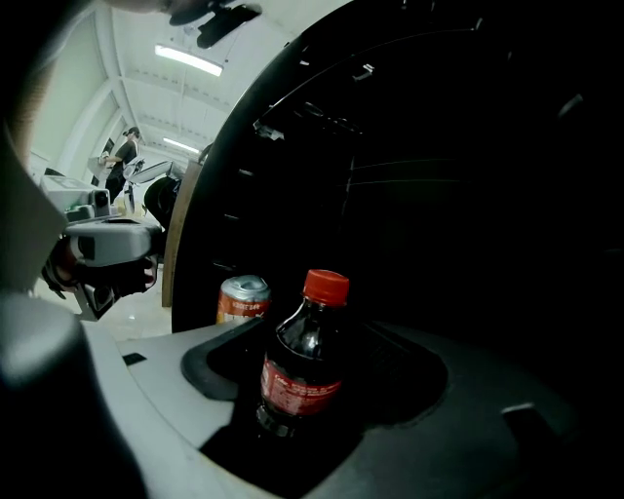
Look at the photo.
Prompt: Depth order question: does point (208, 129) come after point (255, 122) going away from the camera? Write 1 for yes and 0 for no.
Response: 1

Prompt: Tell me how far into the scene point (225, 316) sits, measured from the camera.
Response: Approx. 14cm.

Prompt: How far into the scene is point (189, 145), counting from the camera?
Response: Approx. 354cm.

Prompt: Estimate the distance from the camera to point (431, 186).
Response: Approx. 19cm.

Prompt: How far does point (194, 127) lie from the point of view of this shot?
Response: Approx. 284cm.

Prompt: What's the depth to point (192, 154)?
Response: Approx. 401cm.

